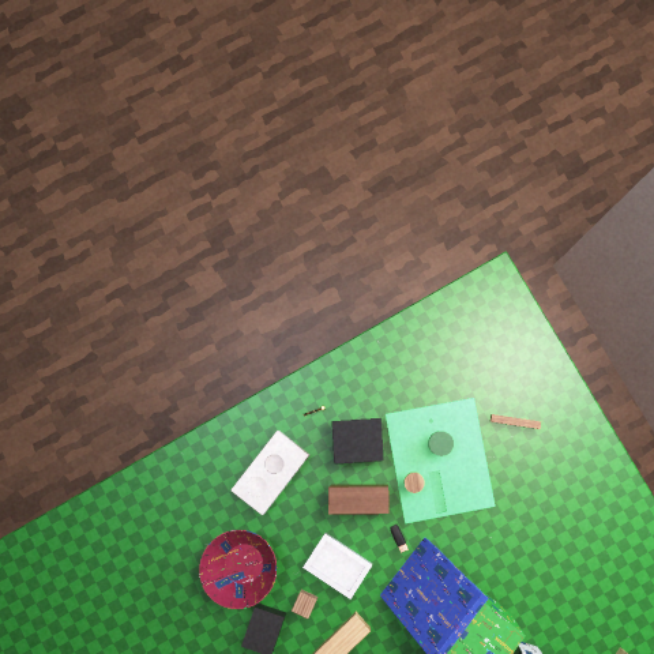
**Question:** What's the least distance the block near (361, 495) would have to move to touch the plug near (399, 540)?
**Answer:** roughly 2.1 cm

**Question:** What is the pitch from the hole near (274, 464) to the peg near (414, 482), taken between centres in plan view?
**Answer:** roughly 18.5 cm

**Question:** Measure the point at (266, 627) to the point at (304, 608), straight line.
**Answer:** roughly 5.3 cm

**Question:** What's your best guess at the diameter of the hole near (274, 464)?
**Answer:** roughly 2.6 cm

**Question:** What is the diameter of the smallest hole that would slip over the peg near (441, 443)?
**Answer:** roughly 3.2 cm

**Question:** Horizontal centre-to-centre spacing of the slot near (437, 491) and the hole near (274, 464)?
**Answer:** roughly 21.8 cm

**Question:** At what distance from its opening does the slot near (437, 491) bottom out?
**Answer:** roughly 0.7 cm

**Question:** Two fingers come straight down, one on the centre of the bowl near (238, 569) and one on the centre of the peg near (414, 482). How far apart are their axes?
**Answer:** roughly 24.7 cm

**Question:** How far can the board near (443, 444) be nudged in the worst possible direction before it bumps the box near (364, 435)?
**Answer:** roughly 0.6 cm

